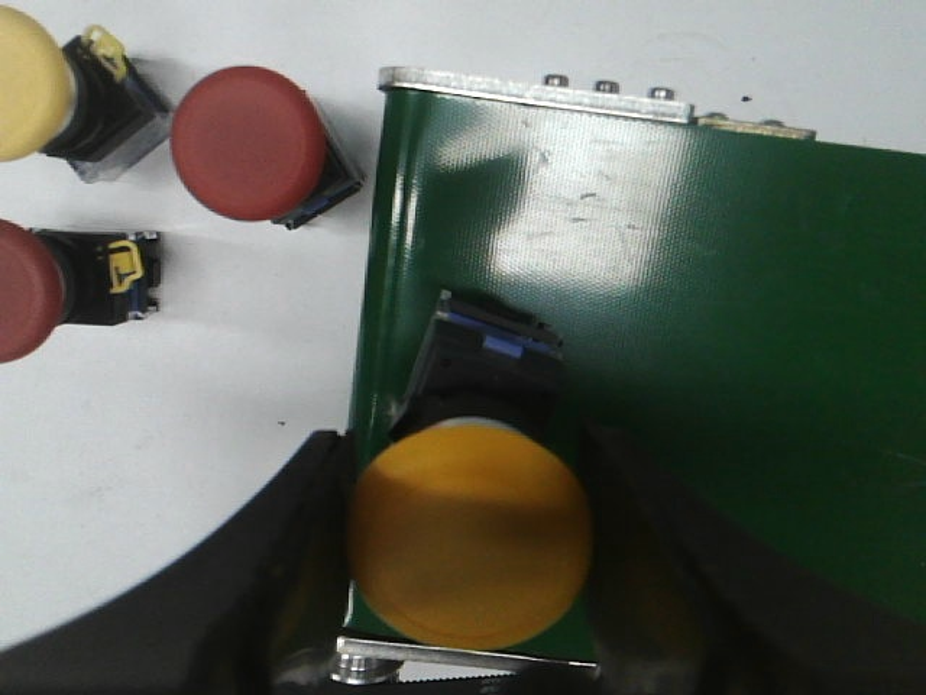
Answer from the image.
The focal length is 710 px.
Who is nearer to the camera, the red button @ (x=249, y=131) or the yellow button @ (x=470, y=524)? The yellow button is nearer the lens.
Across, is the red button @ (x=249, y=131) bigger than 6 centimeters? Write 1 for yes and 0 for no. 0
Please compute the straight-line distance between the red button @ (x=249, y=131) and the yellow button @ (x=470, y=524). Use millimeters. I'd say 118 millimeters.
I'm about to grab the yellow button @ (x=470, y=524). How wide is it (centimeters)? Close to 3.9 centimeters.
